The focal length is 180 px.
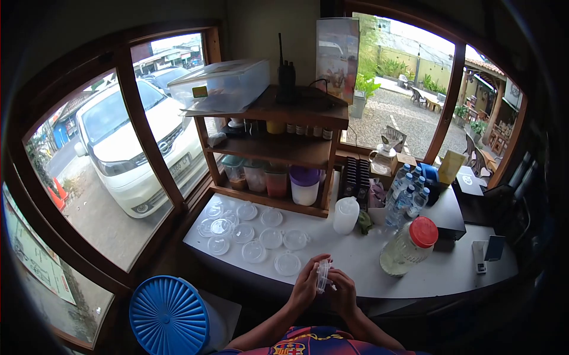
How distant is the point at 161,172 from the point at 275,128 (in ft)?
1.688

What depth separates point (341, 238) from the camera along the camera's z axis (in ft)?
2.286

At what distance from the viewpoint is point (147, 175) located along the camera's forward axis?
1684mm

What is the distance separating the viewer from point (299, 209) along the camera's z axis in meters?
0.792

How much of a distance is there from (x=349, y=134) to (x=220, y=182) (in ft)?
10.924

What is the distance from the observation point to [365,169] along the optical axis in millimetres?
850

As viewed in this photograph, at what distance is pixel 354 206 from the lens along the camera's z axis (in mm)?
627

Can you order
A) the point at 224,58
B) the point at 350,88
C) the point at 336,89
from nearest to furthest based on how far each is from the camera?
the point at 350,88, the point at 336,89, the point at 224,58

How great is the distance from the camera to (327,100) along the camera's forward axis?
1.848ft

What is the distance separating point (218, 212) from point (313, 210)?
430 millimetres

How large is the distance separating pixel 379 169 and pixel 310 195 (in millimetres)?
387

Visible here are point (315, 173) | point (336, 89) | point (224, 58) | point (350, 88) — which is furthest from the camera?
point (224, 58)

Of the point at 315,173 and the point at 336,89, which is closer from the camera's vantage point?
the point at 336,89

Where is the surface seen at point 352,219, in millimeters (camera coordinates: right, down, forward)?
(267, 180, 644)

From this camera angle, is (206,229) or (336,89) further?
(206,229)

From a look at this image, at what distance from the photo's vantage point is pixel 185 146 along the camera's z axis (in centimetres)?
217.0

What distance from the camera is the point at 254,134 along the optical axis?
78.1 cm

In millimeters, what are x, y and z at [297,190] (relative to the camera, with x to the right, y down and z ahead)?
(62, 76, 772)

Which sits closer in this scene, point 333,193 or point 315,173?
point 315,173

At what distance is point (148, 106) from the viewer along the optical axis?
2.037 metres

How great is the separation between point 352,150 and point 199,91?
2.597 feet

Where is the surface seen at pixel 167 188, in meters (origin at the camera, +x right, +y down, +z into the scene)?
(-0.485, 0.065, 0.655)

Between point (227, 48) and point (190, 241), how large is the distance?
3.199ft
